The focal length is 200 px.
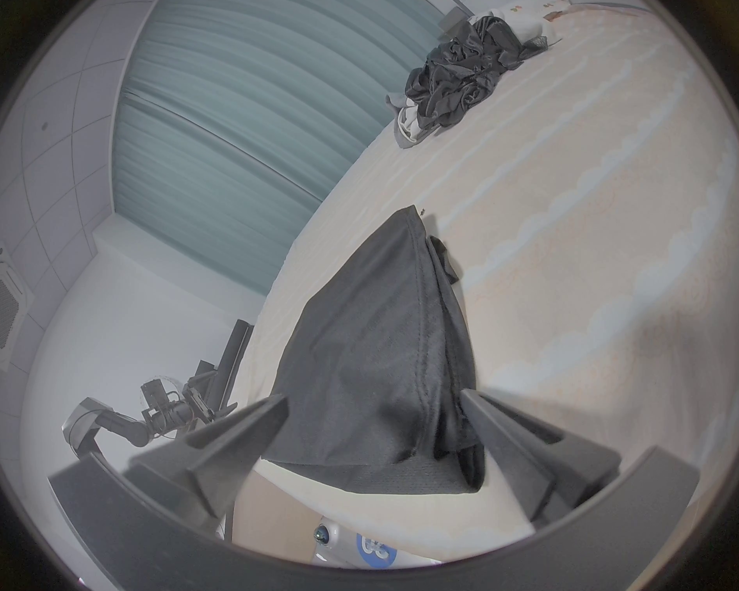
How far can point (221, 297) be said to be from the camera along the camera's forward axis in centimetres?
218.0

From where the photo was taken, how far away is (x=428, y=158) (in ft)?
0.922

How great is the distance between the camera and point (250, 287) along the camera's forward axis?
2.473 m

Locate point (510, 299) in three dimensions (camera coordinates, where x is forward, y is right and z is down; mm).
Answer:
(104, 82, 2)

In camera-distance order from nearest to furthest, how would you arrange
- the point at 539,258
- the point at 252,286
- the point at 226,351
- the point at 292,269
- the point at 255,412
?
1. the point at 255,412
2. the point at 539,258
3. the point at 292,269
4. the point at 226,351
5. the point at 252,286

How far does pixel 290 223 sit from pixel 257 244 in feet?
1.657

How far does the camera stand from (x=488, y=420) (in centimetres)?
6.6

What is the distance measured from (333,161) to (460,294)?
5.427 feet

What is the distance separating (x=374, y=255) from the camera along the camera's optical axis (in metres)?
0.210

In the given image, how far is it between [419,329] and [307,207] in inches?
72.50

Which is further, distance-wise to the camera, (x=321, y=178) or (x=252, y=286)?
(x=252, y=286)

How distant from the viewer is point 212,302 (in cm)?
208.5

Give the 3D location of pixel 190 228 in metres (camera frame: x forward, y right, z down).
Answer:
(1.750, -2.023, -0.755)

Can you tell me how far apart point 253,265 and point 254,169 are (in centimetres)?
114.4

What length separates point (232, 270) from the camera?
2.240m

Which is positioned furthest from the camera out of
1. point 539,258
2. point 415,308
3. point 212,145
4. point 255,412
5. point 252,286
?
point 252,286

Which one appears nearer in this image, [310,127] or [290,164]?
[310,127]

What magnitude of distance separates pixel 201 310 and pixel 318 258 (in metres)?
2.389

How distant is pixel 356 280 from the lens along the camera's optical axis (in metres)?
0.227

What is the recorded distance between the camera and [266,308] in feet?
3.220

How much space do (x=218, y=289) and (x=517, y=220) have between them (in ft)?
9.511

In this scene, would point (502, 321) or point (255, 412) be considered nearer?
point (255, 412)

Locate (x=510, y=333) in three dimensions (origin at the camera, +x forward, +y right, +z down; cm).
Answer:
(9.6, 7.7, 2.1)
